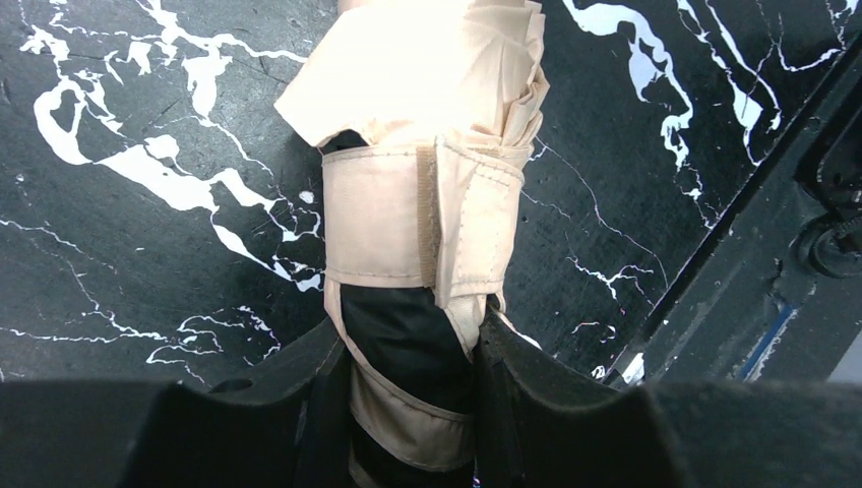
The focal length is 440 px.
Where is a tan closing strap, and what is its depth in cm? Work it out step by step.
Location: (420, 202)
Endpoints: (326, 209), (514, 229)
Span in pixels = sqrt((514 - 326)^2 + (229 - 209)^2) = 189 px
Real span: about 4.3 cm
Depth = focal length * real span / span in pixels = 440 * 4.3 / 189 = 10.0 cm
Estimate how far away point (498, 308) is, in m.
0.116
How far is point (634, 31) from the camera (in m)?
0.172
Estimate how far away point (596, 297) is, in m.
0.184
